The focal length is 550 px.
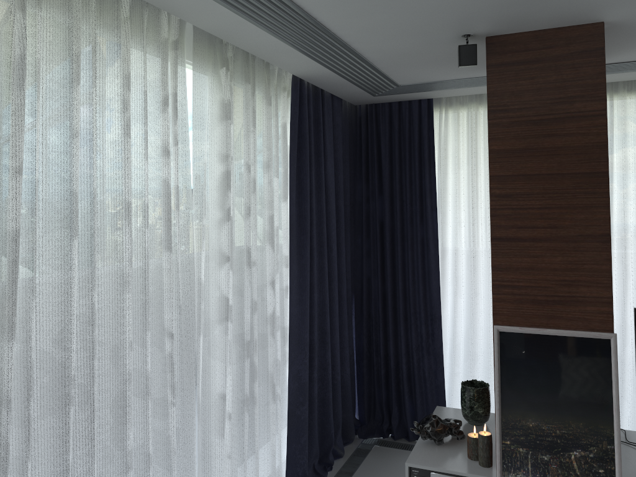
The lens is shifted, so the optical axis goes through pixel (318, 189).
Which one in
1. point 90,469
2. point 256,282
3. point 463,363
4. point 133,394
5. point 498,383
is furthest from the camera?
point 463,363

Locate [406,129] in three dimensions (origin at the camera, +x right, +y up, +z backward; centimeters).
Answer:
(67, 45, -413)

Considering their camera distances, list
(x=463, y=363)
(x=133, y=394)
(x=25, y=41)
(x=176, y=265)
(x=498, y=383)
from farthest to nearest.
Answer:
1. (x=463, y=363)
2. (x=498, y=383)
3. (x=176, y=265)
4. (x=133, y=394)
5. (x=25, y=41)

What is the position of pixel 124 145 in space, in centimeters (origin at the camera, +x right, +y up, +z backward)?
(-70, 16, -197)

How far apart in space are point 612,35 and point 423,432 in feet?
7.15

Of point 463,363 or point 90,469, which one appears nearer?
point 90,469

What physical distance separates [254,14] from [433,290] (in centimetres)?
258

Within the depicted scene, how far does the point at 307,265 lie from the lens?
134 inches

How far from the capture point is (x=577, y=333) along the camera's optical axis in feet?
7.83

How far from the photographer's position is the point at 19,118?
61.7 inches

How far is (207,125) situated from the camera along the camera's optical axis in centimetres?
259

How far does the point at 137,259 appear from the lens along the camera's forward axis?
6.88 ft

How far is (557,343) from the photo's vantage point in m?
2.42

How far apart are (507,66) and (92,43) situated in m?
1.78

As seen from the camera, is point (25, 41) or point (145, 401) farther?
point (145, 401)

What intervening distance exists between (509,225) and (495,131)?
1.45 ft

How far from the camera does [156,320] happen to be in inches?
85.8

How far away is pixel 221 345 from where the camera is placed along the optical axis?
2523 millimetres

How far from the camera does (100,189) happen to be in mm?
1964

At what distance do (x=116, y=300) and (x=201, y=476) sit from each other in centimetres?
103

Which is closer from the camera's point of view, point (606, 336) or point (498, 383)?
point (606, 336)

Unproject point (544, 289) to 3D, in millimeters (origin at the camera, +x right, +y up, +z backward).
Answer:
(1015, -446, -2459)

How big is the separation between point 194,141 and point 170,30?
483 mm
